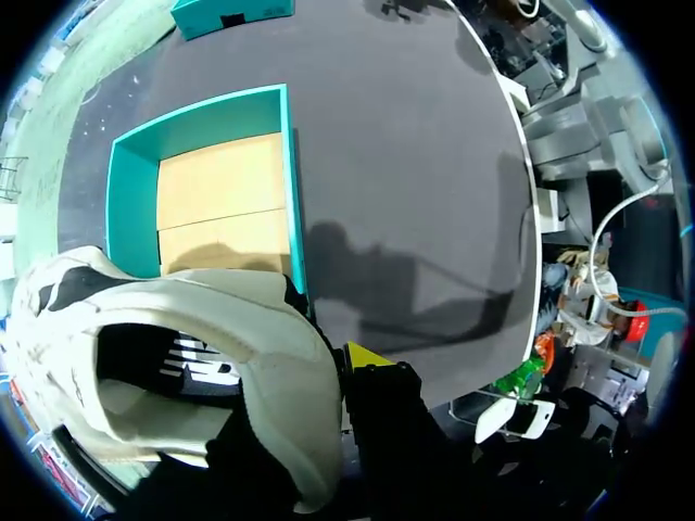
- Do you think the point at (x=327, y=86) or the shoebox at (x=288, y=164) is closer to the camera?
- the shoebox at (x=288, y=164)
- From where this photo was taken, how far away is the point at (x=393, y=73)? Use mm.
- 379mm
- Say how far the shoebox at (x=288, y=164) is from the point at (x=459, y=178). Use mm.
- 363mm
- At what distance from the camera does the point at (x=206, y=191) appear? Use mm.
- 350mm
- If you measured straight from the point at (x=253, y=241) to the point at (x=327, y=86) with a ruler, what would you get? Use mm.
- 339mm
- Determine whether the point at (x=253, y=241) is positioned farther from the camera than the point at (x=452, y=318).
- no
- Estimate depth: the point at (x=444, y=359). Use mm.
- 446mm
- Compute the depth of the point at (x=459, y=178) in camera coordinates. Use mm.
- 415mm
